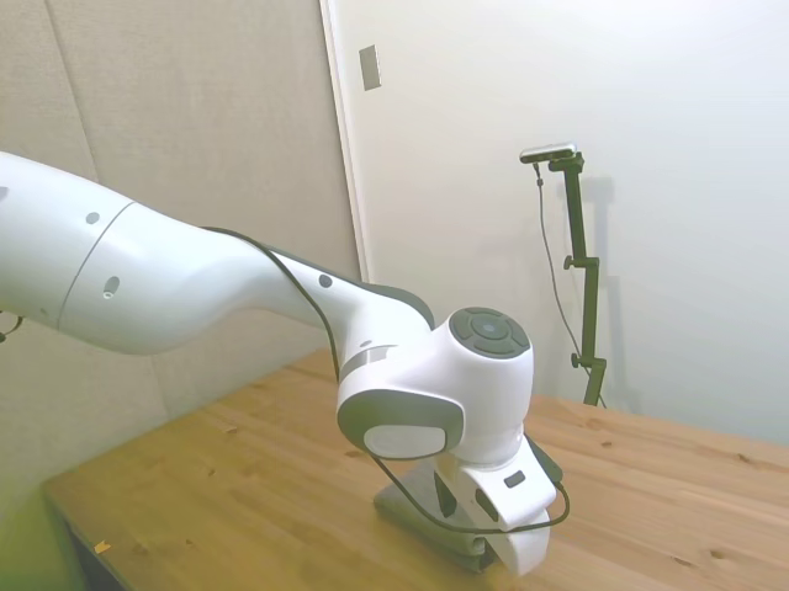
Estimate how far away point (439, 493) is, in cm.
61.8
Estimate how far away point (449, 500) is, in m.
0.62
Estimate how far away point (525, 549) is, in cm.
45.1
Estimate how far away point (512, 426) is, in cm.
42.9
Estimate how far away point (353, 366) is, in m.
0.43
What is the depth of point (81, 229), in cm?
31.9
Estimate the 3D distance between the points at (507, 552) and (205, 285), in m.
0.39
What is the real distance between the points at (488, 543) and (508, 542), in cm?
6.8
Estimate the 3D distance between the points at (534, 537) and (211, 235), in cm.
39.5
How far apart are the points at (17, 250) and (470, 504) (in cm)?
46.3
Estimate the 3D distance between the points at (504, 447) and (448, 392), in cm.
9.4
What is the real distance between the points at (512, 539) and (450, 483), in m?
0.12
